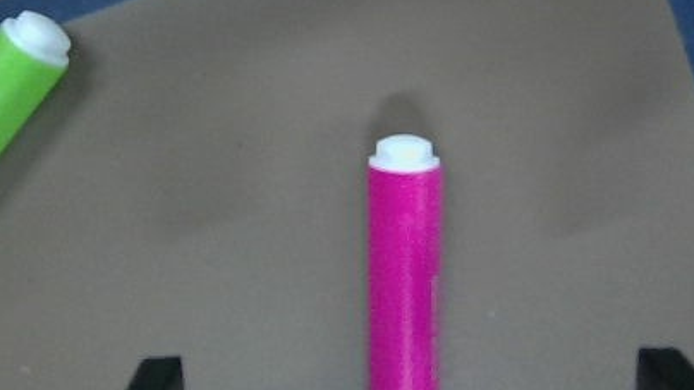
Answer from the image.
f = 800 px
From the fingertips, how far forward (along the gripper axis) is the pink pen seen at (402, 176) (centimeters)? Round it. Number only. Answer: 1
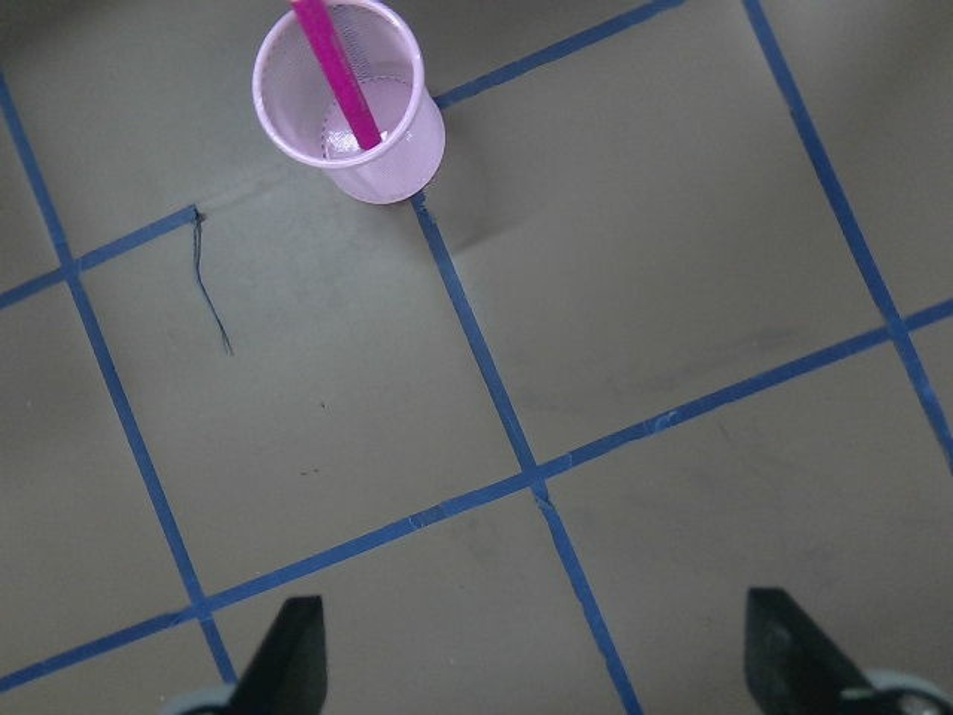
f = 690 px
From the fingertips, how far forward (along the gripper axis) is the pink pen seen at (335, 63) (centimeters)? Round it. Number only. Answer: 21
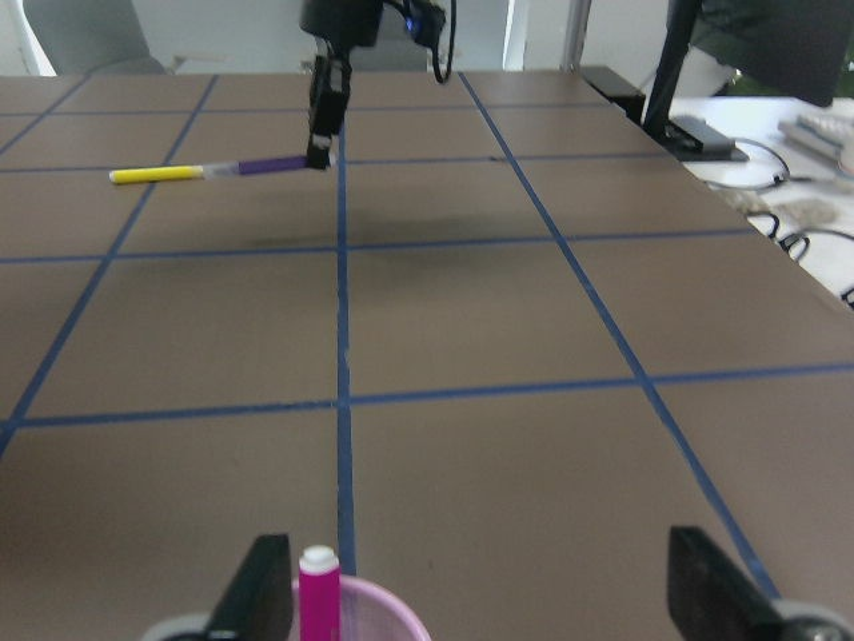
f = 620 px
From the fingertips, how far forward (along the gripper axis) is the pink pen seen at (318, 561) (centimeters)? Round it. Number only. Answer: 5
